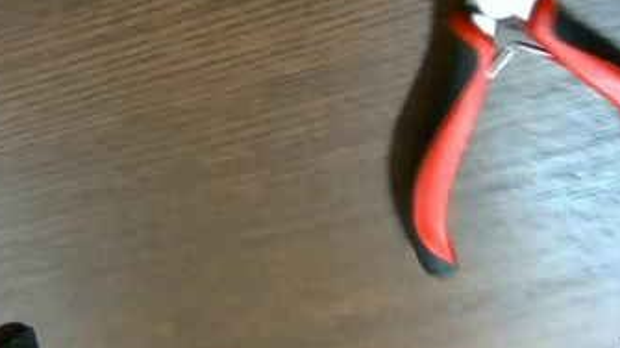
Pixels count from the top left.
distance camera the point at (324, 298)
Give it in cm. Round it. 21
Does the point at (520, 219) lie beyond 46 centimetres of the camera? no
Is the point at (295, 335) nearer the camera than the point at (141, 99), or is it the reverse? point at (141, 99)
Distance from camera to the point at (54, 339): does it exceed 30 centimetres? no
Give me the depth of the point at (86, 321). Give it in cm. Round it. 21
Does the point at (186, 265) sit beyond the 34 centimetres mark from the camera? no
